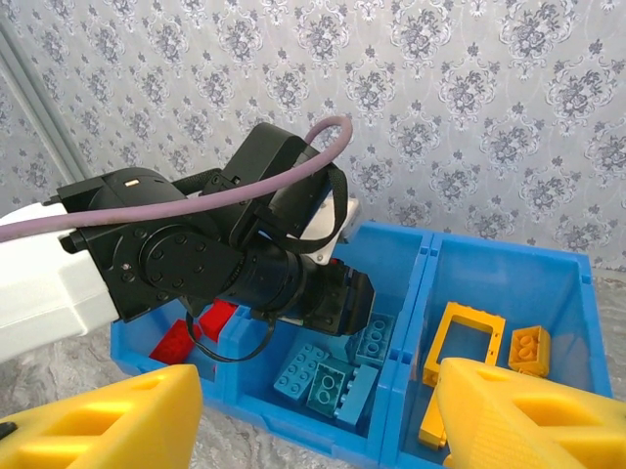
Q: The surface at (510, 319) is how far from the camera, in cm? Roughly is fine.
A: Somewhere near 45 cm.
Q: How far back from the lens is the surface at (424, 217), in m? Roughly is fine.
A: About 0.58 m from the camera.
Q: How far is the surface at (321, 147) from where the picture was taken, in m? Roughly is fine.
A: Estimated at 0.56 m.
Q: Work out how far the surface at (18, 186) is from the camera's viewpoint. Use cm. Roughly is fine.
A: Close to 68 cm.
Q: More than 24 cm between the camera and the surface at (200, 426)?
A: Yes.
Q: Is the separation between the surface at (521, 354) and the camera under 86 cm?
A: Yes.
